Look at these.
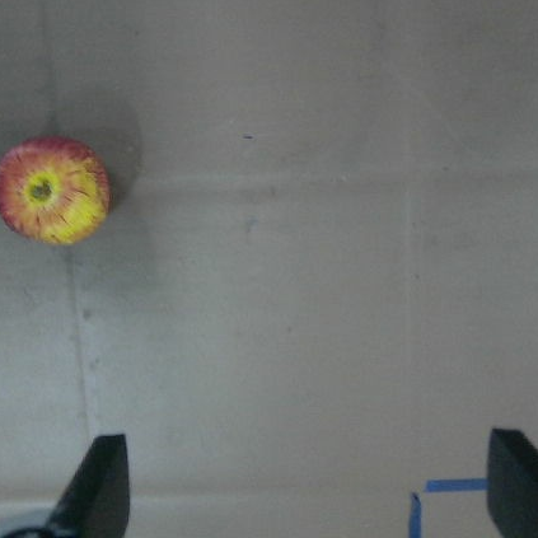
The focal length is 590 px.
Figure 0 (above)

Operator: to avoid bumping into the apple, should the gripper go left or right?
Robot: right
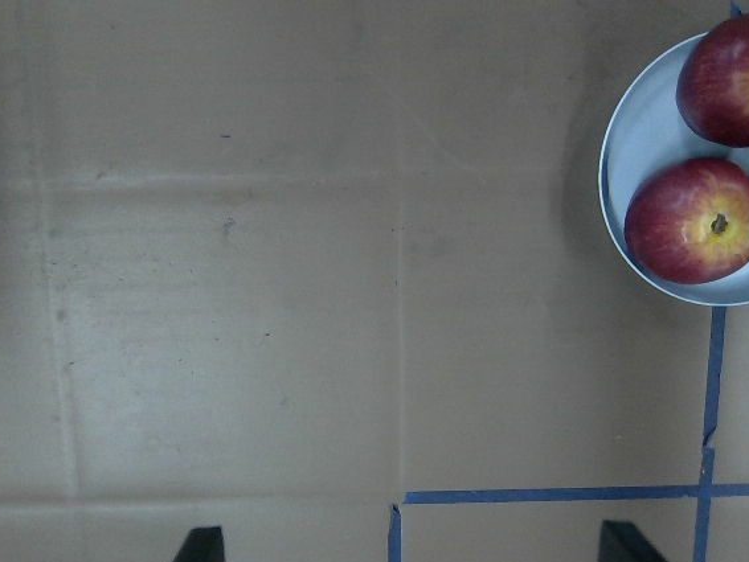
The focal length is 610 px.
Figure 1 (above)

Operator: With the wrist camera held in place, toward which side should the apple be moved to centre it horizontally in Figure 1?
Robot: left
